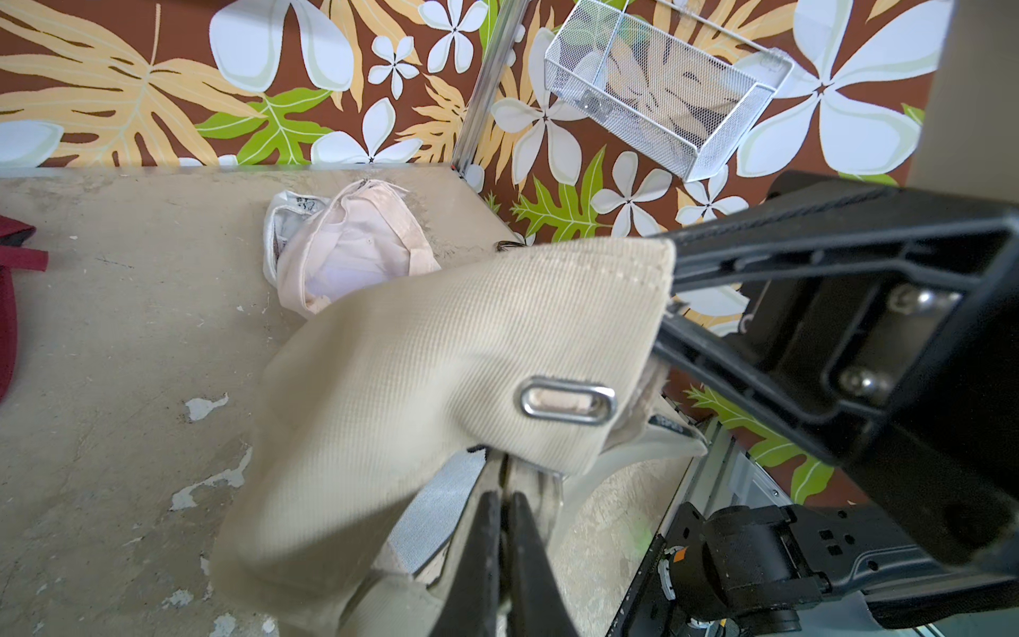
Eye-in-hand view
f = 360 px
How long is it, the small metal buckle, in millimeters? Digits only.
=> 24
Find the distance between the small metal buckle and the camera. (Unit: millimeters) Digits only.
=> 83
